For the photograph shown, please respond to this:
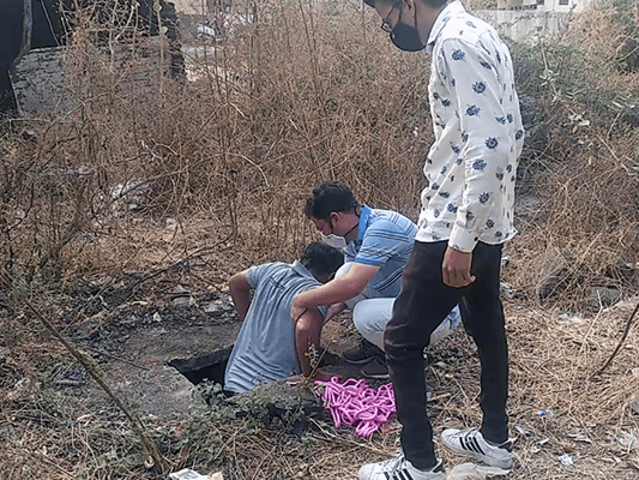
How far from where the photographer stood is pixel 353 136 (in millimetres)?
4952

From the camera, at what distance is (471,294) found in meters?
2.32

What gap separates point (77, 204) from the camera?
3965 millimetres

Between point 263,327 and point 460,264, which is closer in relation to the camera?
point 460,264

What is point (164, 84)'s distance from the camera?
6088 millimetres

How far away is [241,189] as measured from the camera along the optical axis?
194 inches

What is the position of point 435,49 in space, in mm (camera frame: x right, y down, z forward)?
(333, -544, 2032)

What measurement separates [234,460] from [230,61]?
154 inches

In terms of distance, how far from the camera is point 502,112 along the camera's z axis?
1975 mm

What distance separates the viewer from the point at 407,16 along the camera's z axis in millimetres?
2214

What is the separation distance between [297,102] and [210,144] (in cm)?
71

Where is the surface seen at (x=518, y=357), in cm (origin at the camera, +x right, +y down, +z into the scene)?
(102, 60, 362)

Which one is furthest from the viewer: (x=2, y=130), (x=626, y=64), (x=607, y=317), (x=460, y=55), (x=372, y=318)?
(x=626, y=64)

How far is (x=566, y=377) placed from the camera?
11.1 ft

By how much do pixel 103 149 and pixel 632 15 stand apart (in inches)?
277

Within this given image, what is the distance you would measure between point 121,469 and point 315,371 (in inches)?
41.8

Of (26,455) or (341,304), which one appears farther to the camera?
(341,304)

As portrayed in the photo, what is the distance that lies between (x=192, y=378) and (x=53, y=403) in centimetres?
99

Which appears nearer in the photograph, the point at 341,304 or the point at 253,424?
the point at 253,424

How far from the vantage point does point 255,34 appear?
5.90 meters

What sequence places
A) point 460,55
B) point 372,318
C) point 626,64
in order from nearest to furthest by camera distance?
point 460,55
point 372,318
point 626,64

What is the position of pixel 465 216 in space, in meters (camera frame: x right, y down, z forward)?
(0.41, -0.07, 1.98)

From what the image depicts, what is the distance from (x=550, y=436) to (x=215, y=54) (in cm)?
404
